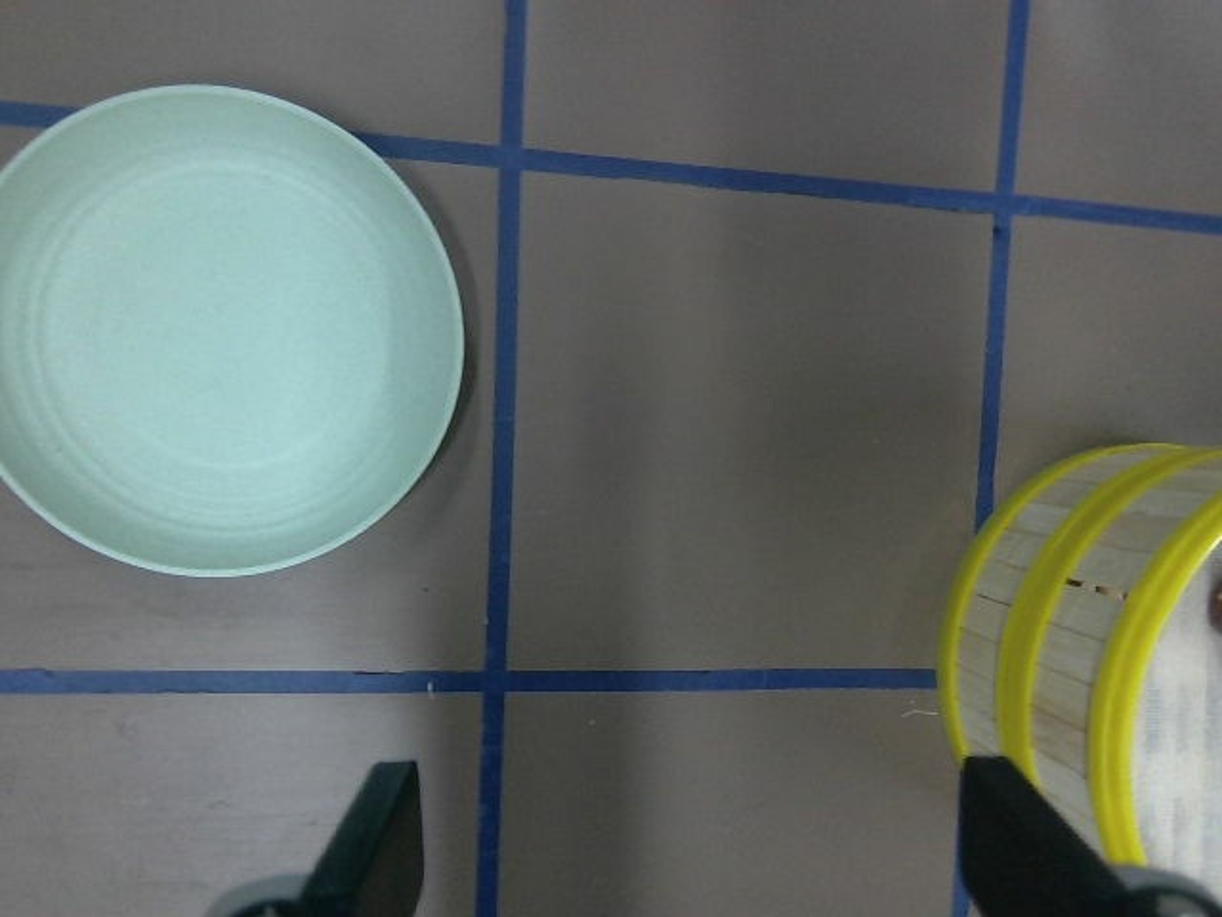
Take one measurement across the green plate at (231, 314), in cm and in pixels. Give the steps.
True size ≈ 19.9 cm
Edges: (231, 88), (231, 574)
Size in the image = 574 - 88 = 486 px
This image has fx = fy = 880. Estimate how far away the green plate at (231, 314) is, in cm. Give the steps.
Distance from the camera = focal length × true size / size in the image = 880 × 19.9 / 486 = 36.0 cm
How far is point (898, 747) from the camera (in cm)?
44.5
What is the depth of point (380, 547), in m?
0.400
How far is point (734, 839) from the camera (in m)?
0.433
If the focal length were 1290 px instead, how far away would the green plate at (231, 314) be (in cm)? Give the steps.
Distance from the camera = focal length × true size / size in the image = 1290 × 19.9 / 486 = 52.8 cm
